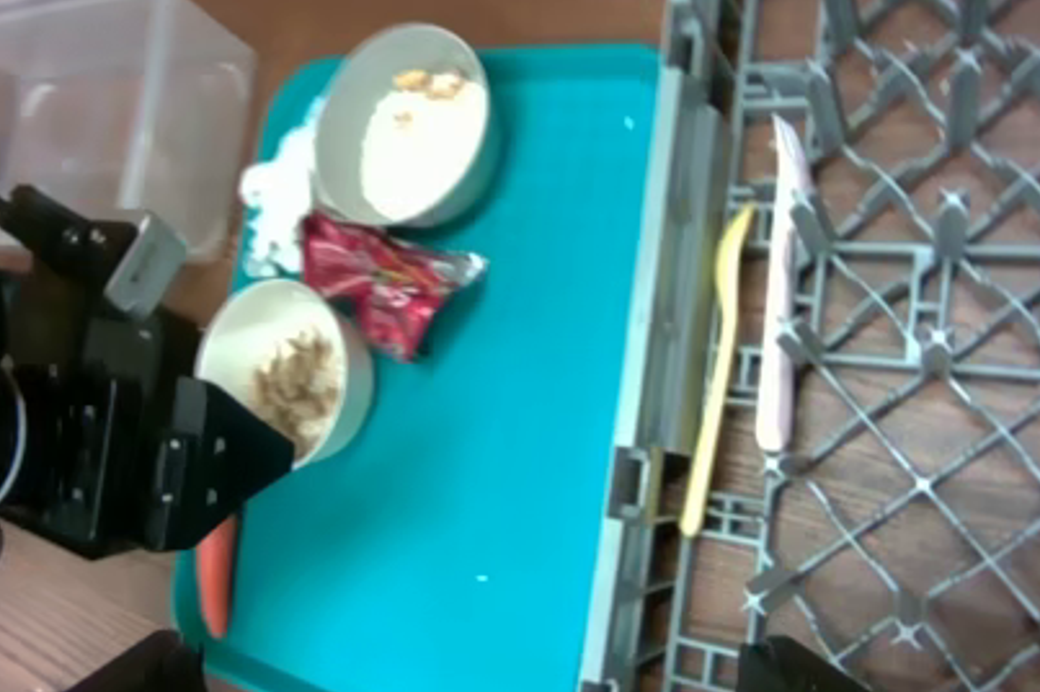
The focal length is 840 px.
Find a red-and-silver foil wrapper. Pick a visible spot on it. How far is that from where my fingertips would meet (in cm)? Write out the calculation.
Where the fingertips would meet: pixel (465, 677), depth ≈ 9.5 cm
Red-and-silver foil wrapper: pixel (398, 280), depth ≈ 47.2 cm
Ahead = object depth - fingertip depth = 47.2 - 9.5 = 37.7 cm
Right of the fingertips ≈ -3.8 cm
Down from the fingertips ≈ -8.5 cm
Straight-line distance = √(ahead² + right² + down²) = √(37.7² + (-3.8)² + (-8.5)²) = 38.8 cm
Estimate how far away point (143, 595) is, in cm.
60.4
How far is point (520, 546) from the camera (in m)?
0.462
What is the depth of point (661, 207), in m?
0.345
